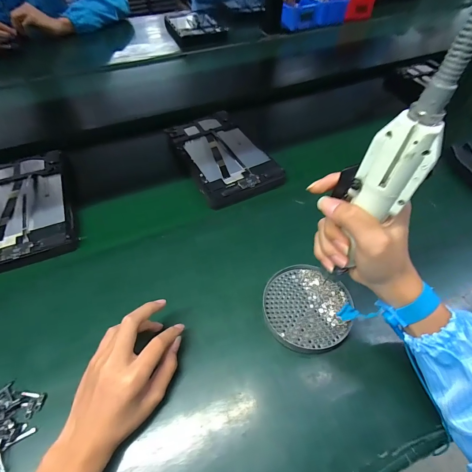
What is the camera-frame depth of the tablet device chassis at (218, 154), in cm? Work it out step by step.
Opposite edges: (202, 118), (252, 196)
Actual span across the view ≈ 18.3 cm
Span in pixels = sqrt((252 - 202)^2 + (196 - 118)^2) = 93 px
Focal length ≈ 290 px
Depth = focal length * actual span / span in pixels = 290 * 18.3 / 93 = 57.1 cm
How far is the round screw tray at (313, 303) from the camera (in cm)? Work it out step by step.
Opposite edges: (262, 305), (353, 305)
Actual span across the view ≈ 12.0 cm
Span in pixels = 353 - 262 = 91 px
Depth = focal length * actual span / span in pixels = 290 * 12.0 / 91 = 38.2 cm
